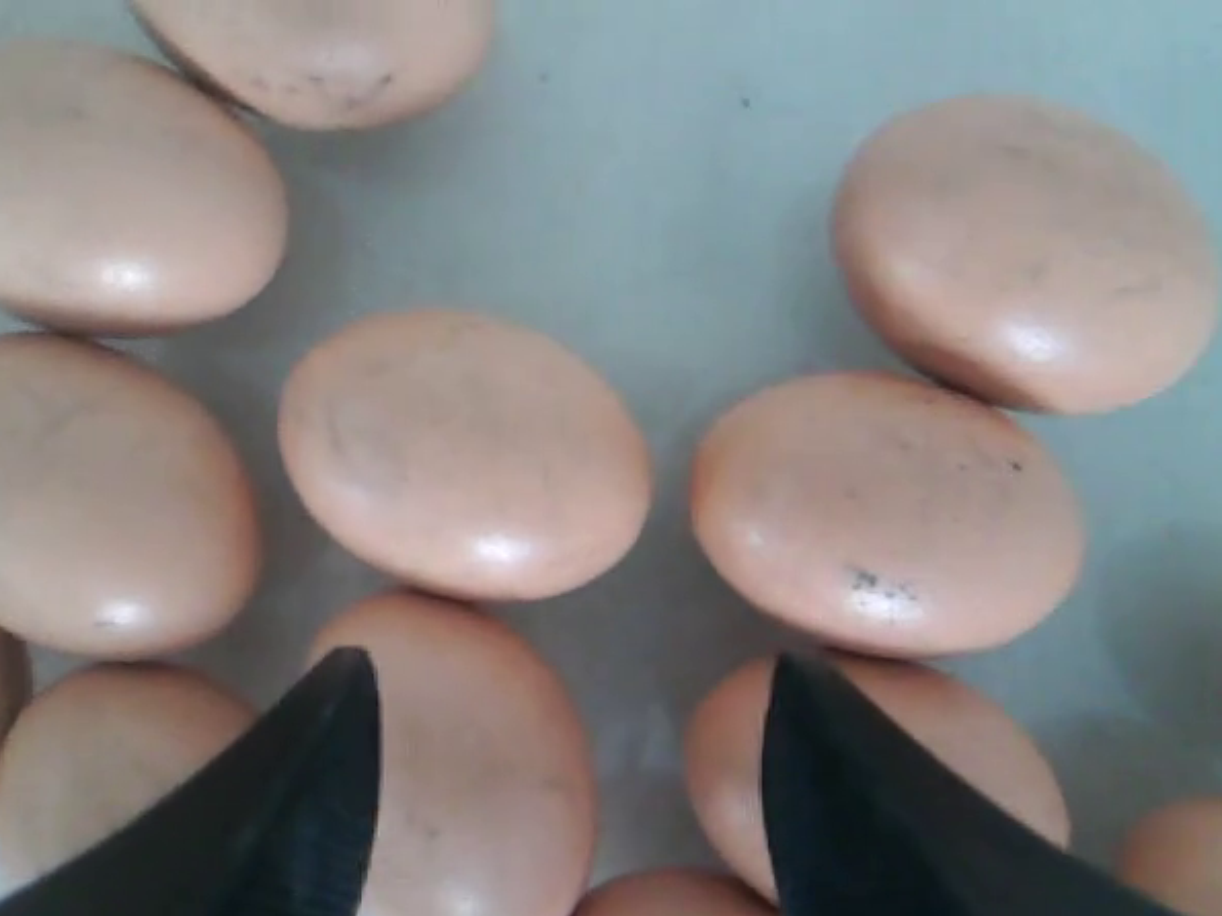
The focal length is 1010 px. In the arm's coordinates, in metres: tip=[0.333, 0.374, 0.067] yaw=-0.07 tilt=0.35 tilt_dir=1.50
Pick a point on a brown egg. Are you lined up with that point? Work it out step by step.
Brown egg: at (1029, 257)
Spot straight below the gripper: (572, 625)
Gap right in the picture ≈ 0.060 m
Gap up in the picture ≈ 0.058 m
Picture right, in the arm's axes = (cos(yaw), sin(yaw)) = (cos(-0.07), sin(-0.07)) = (0.998, -0.070)
Picture up, in the arm's axes = (-sin(yaw), cos(yaw)) = (0.070, 0.998)
Move = gap right · picture right + gap up · picture up = 0.060 · (0.998, -0.070) + 0.058 · (0.070, 0.998) = (0.064, 0.054) m
New position = tip + move = (0.333, 0.374) + (0.064, 0.054) = (0.397, 0.428) m
Distance to move = √(0.064² + 0.054²) = 0.084 m
Lined up (within 0.02 m)? 0.084 ≥ 0.02, so no
